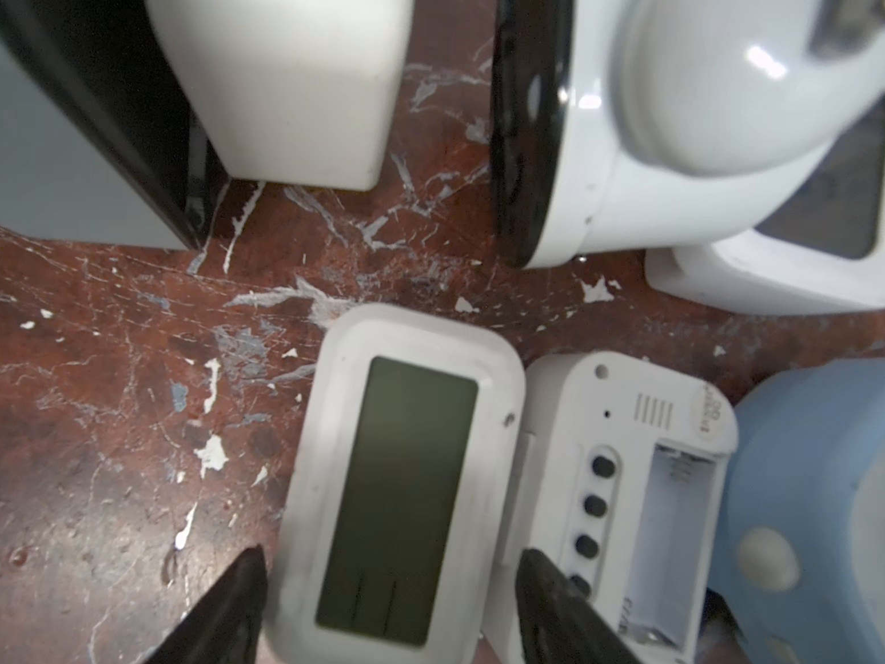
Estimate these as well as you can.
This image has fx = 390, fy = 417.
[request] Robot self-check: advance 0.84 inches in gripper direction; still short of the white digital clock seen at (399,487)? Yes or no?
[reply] No
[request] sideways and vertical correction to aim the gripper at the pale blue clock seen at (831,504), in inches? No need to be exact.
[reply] right: 4, up: 1
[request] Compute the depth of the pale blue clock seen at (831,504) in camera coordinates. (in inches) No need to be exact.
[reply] 4
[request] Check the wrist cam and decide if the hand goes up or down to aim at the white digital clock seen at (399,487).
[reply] up
